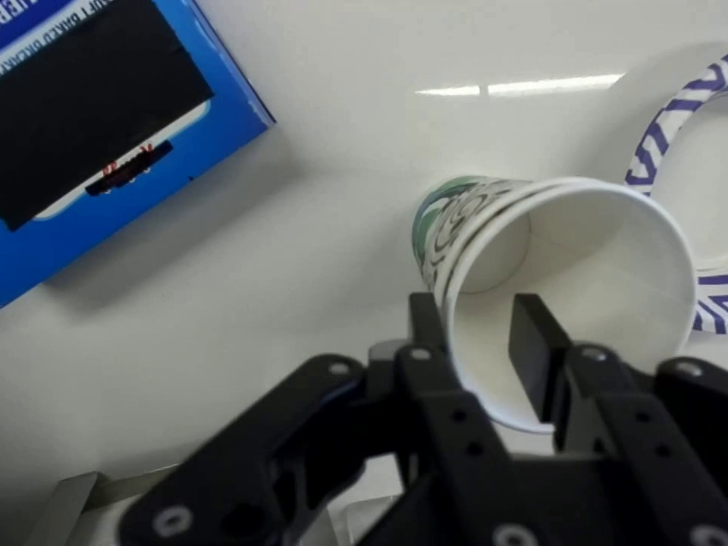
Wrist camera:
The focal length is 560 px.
Check whether the spot at 597,64 lies at a greater depth than the spot at 569,363. Answer yes or no.
yes
What is the distance between the camera and the spot at 204,32 (millimetres)?
about 218 millimeters
How far is the spot at 632,141 from me, looking through this camera (millimetres)?
about 296 millimeters
what is distance between the spot at 204,32 and the spot at 632,141
Give it in millimetres.
about 221 millimeters
Please report the distance between the lens and the spot at 213,89. Give it in millimetres.
about 224 millimeters
Is the separation between the spot at 337,371 and the camera under 50 millimeters? Answer yes or no.
no
Estimate the distance from the camera to the spot at 235,167. Give it in millimetres.
about 274 millimeters
Can you measure the spot at 597,64 to the spot at 569,363 (millimetres)?
about 213 millimeters
